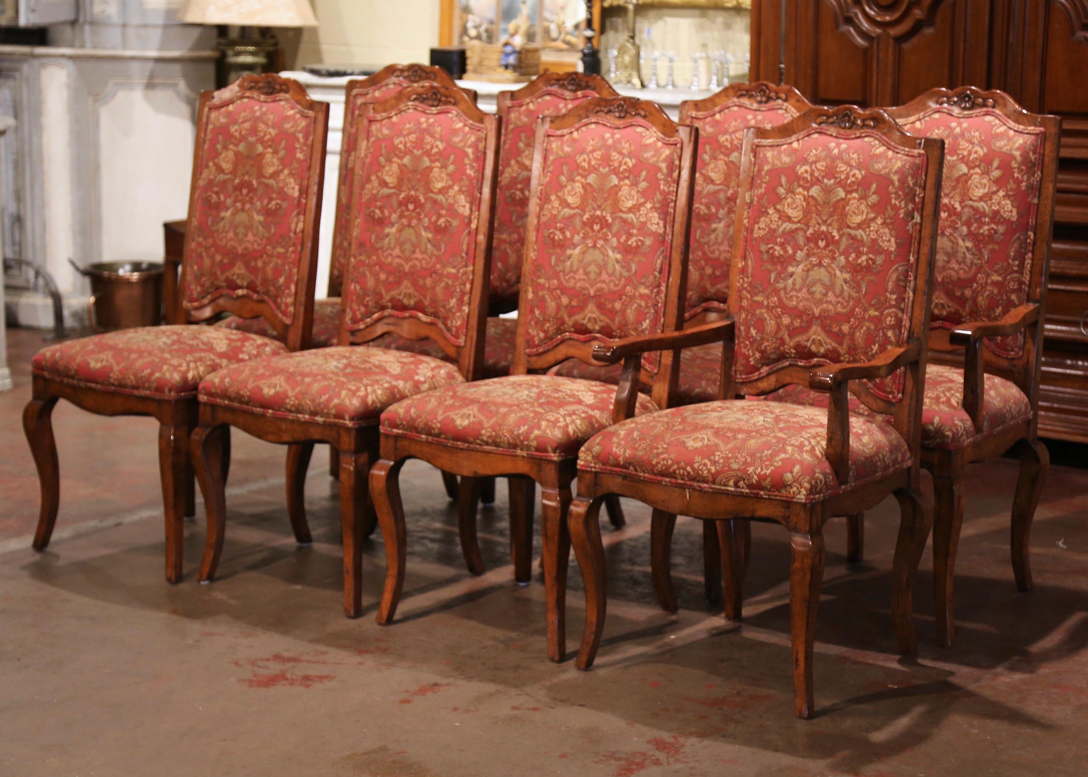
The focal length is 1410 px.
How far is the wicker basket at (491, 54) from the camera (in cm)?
604.3
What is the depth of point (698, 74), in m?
5.66
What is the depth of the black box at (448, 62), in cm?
594.5
